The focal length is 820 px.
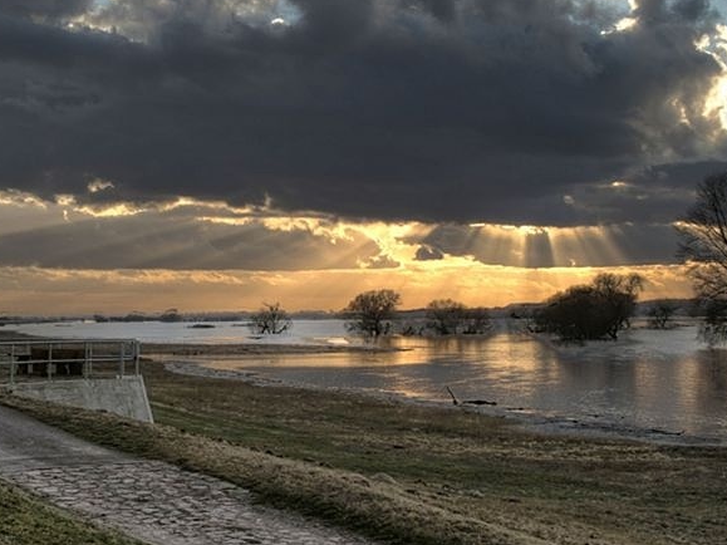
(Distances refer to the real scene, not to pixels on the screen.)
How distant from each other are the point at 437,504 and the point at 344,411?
26227 mm

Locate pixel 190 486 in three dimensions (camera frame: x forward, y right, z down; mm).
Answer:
(13529, -2902, 3585)

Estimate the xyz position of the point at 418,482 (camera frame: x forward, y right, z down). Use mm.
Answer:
(17838, 1175, 4551)

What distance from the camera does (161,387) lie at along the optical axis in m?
47.7

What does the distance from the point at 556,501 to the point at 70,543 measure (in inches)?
447

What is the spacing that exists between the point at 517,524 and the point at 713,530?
511cm

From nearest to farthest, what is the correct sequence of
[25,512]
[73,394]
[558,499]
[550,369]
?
[25,512] → [558,499] → [73,394] → [550,369]

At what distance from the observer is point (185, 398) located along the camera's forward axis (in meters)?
41.0

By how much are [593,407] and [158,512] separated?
3497 cm

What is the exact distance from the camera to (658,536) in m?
14.8

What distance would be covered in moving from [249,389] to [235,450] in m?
33.2

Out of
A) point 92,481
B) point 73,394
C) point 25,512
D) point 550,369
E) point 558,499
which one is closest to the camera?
point 25,512

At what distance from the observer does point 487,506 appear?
15.2m

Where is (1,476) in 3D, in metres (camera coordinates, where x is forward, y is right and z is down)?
(13.29, -6.04, 3.42)

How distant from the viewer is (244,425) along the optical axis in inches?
1142

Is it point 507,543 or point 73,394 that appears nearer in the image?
point 507,543

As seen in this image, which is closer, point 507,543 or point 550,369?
point 507,543

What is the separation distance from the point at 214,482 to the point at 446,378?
165 feet

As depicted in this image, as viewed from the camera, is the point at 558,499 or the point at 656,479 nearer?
the point at 558,499

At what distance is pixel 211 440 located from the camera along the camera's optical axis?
1862 cm

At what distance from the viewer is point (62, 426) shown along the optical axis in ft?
59.8

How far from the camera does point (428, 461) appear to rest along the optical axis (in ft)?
78.3

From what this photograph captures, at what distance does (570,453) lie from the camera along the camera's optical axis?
28.0 m
